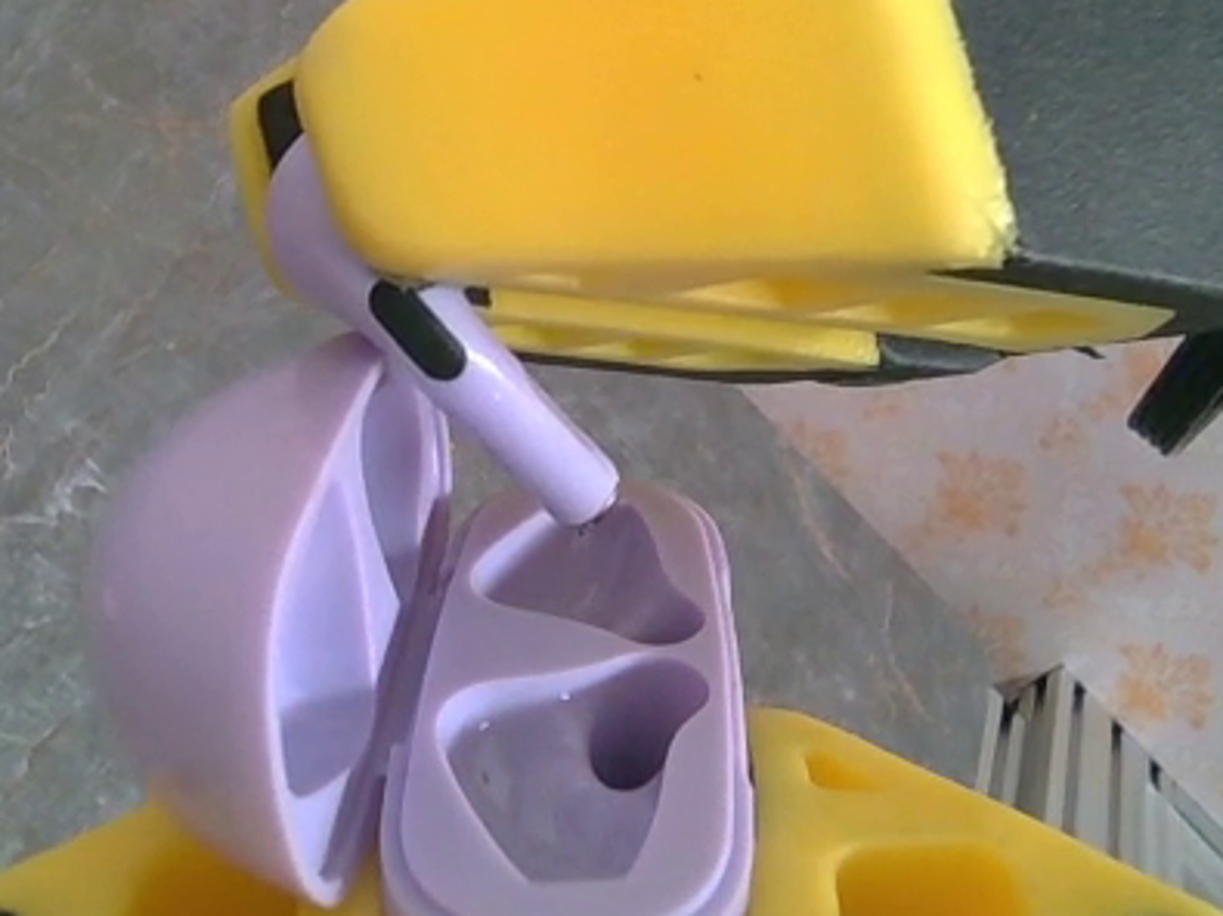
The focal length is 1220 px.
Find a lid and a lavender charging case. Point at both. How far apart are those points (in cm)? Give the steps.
Lid: pixel (270, 546), depth ≈ 6.1 cm
Lavender charging case: pixel (496, 704), depth ≈ 7.4 cm
Difference in the image plane ≈ 1.6 cm
Depth difference = 7.4 - 6.1 = 1.3 cm
Distance = √(difference in the image plane² + depth difference²) = √(1.6² + 1.3²) = 2.1 cm
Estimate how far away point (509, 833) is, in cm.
6.8
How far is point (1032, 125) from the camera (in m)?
0.070
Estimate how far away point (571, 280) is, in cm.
7.7
